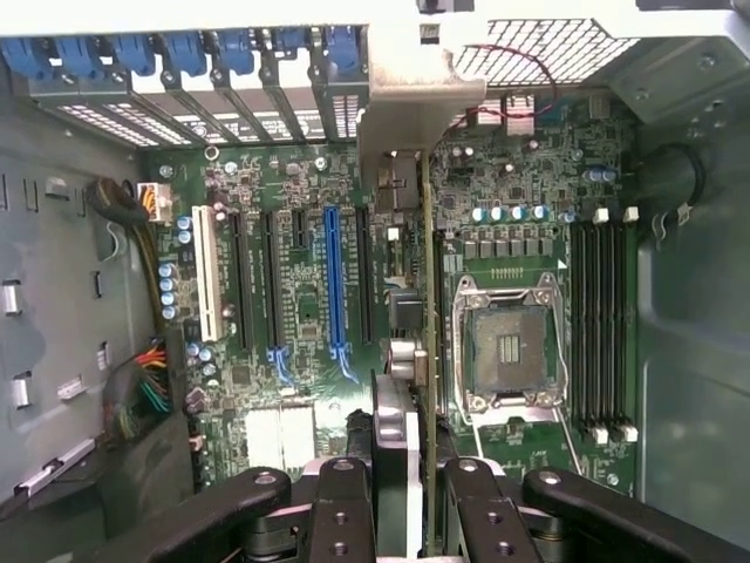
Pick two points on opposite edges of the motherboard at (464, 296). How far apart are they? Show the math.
True size: about 31.5 cm
Opposite edges: (161, 298), (632, 295)
Size in the image = sqrt((632 - 161)^2 + (298 - 295)^2) = 471 px
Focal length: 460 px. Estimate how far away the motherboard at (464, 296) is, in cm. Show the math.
Depth = focal length * true size / size in the image = 460 * 31.5 / 471 = 30.8 cm
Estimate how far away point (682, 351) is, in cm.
27.6
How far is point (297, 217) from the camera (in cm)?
29.7
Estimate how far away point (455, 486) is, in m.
0.097
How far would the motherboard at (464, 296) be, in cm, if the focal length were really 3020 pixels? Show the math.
Depth = focal length * true size / size in the image = 3020 * 31.5 / 471 = 202.0 cm
